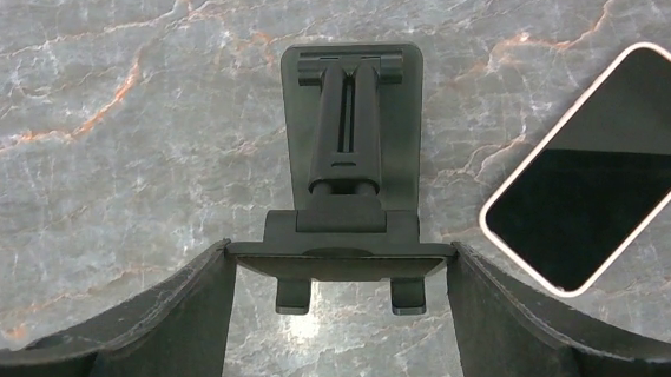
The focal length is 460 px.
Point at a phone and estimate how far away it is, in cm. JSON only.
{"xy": [649, 123], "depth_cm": 27.0}
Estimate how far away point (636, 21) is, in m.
0.285
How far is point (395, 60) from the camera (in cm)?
21.6
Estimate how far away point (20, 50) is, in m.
0.364
